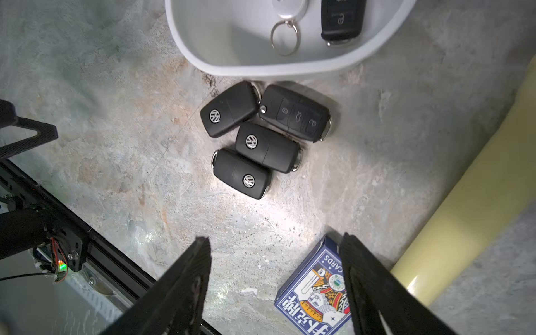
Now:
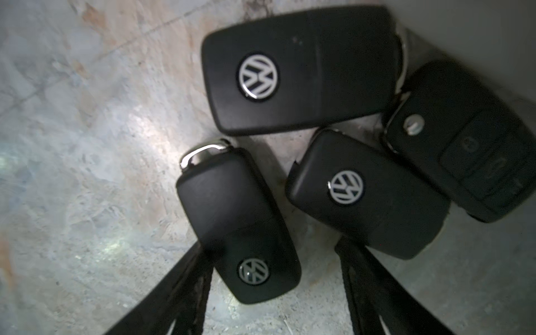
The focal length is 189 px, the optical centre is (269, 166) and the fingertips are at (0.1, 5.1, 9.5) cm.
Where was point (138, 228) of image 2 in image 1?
[201, 189]
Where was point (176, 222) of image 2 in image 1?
[212, 182]
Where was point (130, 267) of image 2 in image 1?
[202, 208]
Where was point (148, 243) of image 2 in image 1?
[205, 195]
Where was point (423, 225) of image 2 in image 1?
[285, 147]
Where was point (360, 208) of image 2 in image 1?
[259, 147]
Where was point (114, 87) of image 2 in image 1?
[184, 138]
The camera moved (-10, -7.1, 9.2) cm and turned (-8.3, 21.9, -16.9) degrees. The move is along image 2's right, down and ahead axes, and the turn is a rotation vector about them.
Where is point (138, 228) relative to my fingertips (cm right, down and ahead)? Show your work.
Same point in image 1: (201, 189)
Lens distortion: small
Corrected for the turn = (201, 189) rotated by (8.3, -21.9, 16.9) degrees = (101, 125)
Shift in y = 125 - 228 = -103 px
Pixels from centre = 125 - 166 = -41 px
Depth = (focal length * move down - pixels from centre * move ahead) / shift = (189 * (-7.1) - (-41) * 9.2) / (-103) = (-1341.9 - (-377.2)) / (-103) = -964.7 / (-103) = 9.4 cm
Right of the camera ~ -6.5 cm
Down from the camera ~ 2.9 cm
Offset = (right, down, depth) - fingertips = (-6.5, 2.9, 9.4) - (0.1, 5.1, 9.5) = (-6.6, -2.2, -0.1) cm
Is that point where the fingertips would close? no
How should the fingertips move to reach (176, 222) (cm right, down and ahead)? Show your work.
Same point in image 1: (212, 182)
Lens distortion: small
Corrected for the turn = (212, 182) rotated by (8.3, -21.9, 16.9) degrees = (120, 121)
Shift in y = 121 - 222 = -101 px
Pixels from centre = 121 - 166 = -45 px
Depth = (focal length * move down - pixels from centre * move ahead) / shift = (189 * (-7.1) - (-45) * 9.2) / (-101) = (-1341.9 - (-414)) / (-101) = -927.9 / (-101) = 9.2 cm
Right of the camera = (x - centre x) * depth / focal length = (176 - 269) * 9.2 / 189 = -4.5 cm
Down from the camera = (y - centre y) * depth / focal length = (222 - 166) * 9.2 / 189 = 2.7 cm
Offset = (right, down, depth) - fingertips = (-4.5, 2.7, 9.2) - (0.1, 5.1, 9.5) = (-4.6, -2.4, -0.3) cm
Is that point where the fingertips would close? no
